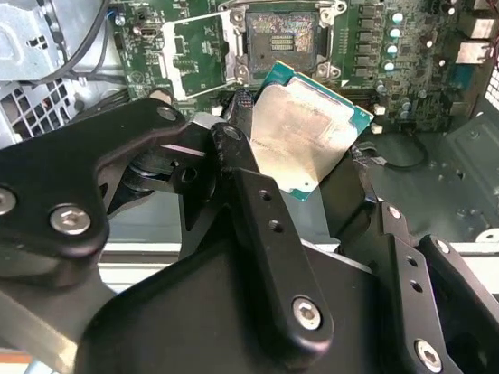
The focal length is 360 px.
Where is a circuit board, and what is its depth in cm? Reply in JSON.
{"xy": [381, 21], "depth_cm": 29.0}
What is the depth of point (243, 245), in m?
0.07
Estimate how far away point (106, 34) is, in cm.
31.2
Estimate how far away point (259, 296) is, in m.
0.06
